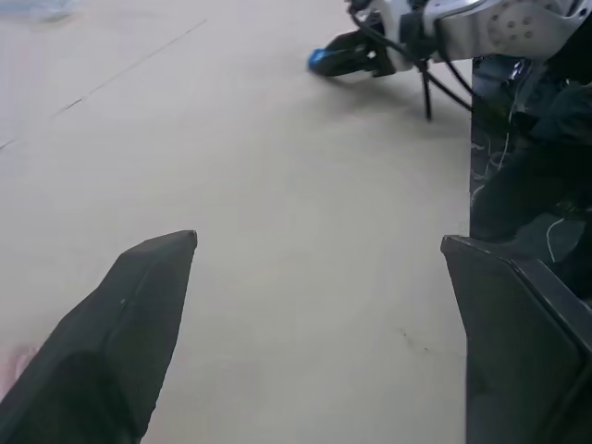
Pixel x=462, y=252 is how far from the camera? Roughly is fine. Approximately 92 mm.
Who's farther from the camera here, pixel x=462, y=352 or pixel x=467, y=244? That would be pixel x=462, y=352.
Now determine: pixel x=388, y=155 or pixel x=509, y=289, which is farther from the camera? I'd go with pixel x=388, y=155.
From the camera, how far is pixel x=179, y=284? Roughly is fine. It's roughly 89 mm from the lens.
